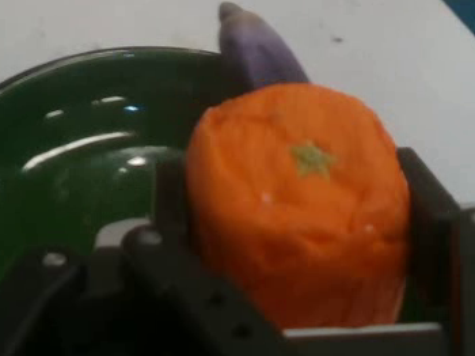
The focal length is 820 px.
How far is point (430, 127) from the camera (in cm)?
43.6
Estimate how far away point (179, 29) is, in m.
0.477
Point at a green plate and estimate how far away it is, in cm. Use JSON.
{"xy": [18, 196], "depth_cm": 36.5}
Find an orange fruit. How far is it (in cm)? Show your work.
Location: (299, 196)
Opposite edges: (191, 209), (409, 202)
Span in pixels = √((409 − 191)² + (209 − 202)²) = 218 px
Physical span ≈ 4.2 cm
Depth = focal length × physical span ÷ span in pixels = 820 × 4.2 ÷ 218 = 15.8 cm
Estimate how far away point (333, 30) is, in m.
0.492
